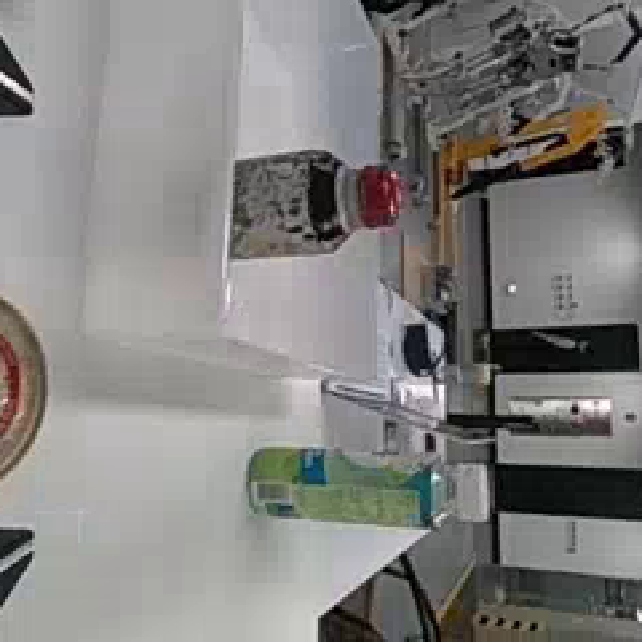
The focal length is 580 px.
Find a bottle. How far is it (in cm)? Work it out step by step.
Pixel: (308, 199)
Opposite edges: (315, 151), (315, 252)
Apparent size = 252 - 151 = 101 px
Physical size ~ 6.2 cm
Distance = focal length * physical size / apparent size = 580 * 6.2 / 101 = 35.6 cm
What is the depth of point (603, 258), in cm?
810.4
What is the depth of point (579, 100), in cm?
490.1
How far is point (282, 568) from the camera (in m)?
0.510
